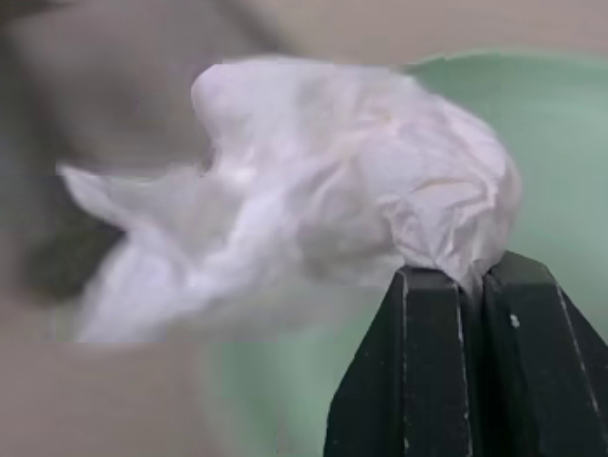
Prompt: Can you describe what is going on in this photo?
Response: A dark two-jawed gripper is holding a crumpled piece of thin white material, like tissue, up close to the camera. Behind it are a pale green round dish and a blurry grey object, on a plain beige-grey surface.

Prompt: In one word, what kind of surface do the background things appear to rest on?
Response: Tabletop

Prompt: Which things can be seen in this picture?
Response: White crumpled tissue, green dish, black gripper jaws, blurry grey object

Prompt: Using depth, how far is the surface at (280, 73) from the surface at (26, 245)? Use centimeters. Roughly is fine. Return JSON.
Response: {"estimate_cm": 11}

